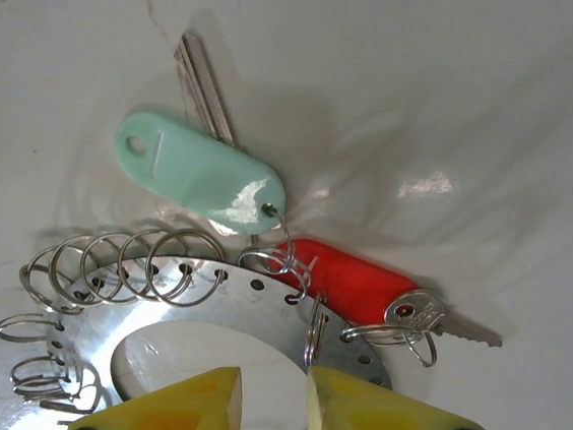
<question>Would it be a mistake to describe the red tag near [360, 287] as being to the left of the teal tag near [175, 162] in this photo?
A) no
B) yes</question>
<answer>B</answer>
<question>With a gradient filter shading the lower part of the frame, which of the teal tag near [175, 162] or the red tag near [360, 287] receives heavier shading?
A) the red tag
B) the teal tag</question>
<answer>A</answer>
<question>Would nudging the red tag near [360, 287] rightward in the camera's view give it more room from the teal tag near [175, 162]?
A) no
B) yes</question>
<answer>B</answer>
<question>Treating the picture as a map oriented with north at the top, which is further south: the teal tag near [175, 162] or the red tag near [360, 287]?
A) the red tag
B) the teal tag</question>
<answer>A</answer>
